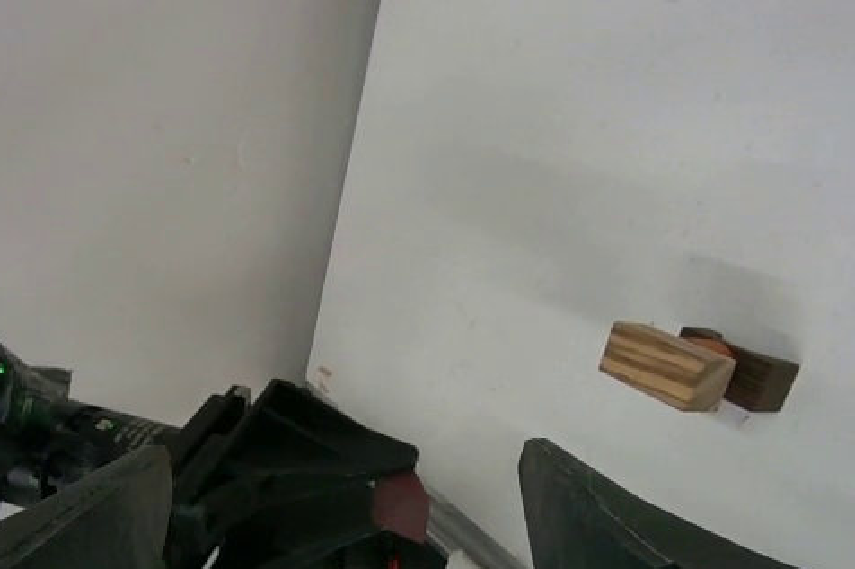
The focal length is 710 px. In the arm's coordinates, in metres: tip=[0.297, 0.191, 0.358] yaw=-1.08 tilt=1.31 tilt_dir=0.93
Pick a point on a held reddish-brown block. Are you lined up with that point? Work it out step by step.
Held reddish-brown block: at (403, 503)
Where the gripper would land if lowered vertically: right of the picture
Error right in the picture ≈ -0.150 m
Error up in the picture ≈ -0.012 m
Picture right, in the arm's axes = (cos(yaw), sin(yaw)) = (cos(-1.08), sin(-1.08)) = (0.471, -0.882)
Picture up, in the arm's axes = (-sin(yaw), cos(yaw)) = (0.882, 0.471)
Move = error right × picture right + error up × picture up = -0.150 × (0.471, -0.882) + (-0.012) × (0.882, 0.471) = (-0.081, 0.127) m
New position = tip + move = (0.297, 0.191) + (-0.081, 0.127) = (0.216, 0.318) m
Distance to move = √((-0.081)² + 0.127²) = 0.151 m
Lined up (within 0.02 m)? 0.151 ≥ 0.02, so no
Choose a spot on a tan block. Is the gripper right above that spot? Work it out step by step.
Tan block: at (667, 365)
Where the gripper would land if lowered vertically: right of the picture
Error right in the picture ≈ -0.089 m
Error up in the picture ≈ 0.056 m
Picture right, in the arm's axes = (cos(yaw), sin(yaw)) = (cos(-1.08), sin(-1.08)) = (0.471, -0.882)
Picture up, in the arm's axes = (-sin(yaw), cos(yaw)) = (0.882, 0.471)
Move = error right × picture right + error up × picture up = -0.089 × (0.471, -0.882) + 0.056 × (0.882, 0.471) = (0.007, 0.105) m
New position = tip + move = (0.297, 0.191) + (0.007, 0.105) = (0.304, 0.296) m
Distance to move = √(0.007² + 0.105²) = 0.105 m
Lined up (within 0.02 m)? 0.105 ≥ 0.02, so no
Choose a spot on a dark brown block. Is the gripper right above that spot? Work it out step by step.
Dark brown block: at (762, 383)
Where the gripper would land if lowered vertically: right of the picture
Error right in the picture ≈ -0.075 m
Error up in the picture ≈ 0.049 m
Picture right, in the arm's axes = (cos(yaw), sin(yaw)) = (cos(-1.08), sin(-1.08)) = (0.471, -0.882)
Picture up, in the arm's axes = (-sin(yaw), cos(yaw)) = (0.882, 0.471)
Move = error right × picture right + error up × picture up = -0.075 × (0.471, -0.882) + 0.049 × (0.882, 0.471) = (0.008, 0.089) m
New position = tip + move = (0.297, 0.191) + (0.008, 0.089) = (0.305, 0.280) m
Distance to move = √(0.008² + 0.089²) = 0.089 m
Lined up (within 0.02 m)? 0.089 ≥ 0.02, so no
